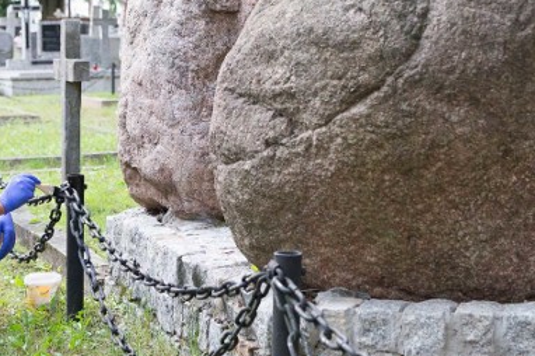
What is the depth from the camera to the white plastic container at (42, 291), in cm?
608.6
